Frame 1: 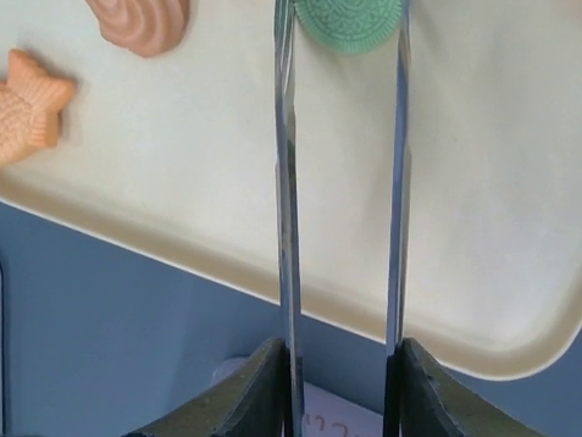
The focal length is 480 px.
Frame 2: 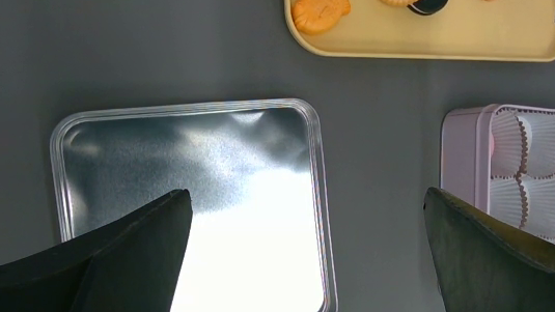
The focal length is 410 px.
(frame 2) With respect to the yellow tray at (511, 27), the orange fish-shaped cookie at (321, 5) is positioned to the left in the frame.
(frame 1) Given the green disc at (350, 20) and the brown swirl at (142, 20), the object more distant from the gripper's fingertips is the brown swirl.
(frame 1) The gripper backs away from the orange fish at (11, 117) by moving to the right.
